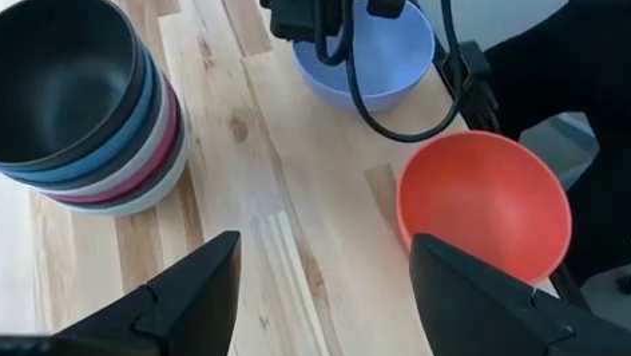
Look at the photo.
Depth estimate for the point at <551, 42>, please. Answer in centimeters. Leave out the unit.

74.9

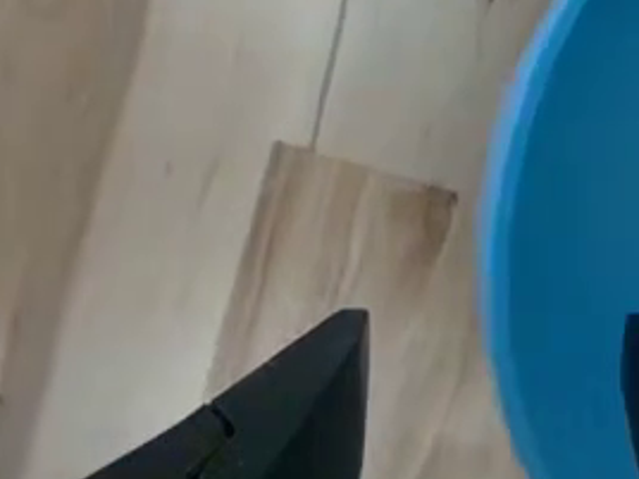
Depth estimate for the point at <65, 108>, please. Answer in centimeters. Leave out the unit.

17.6

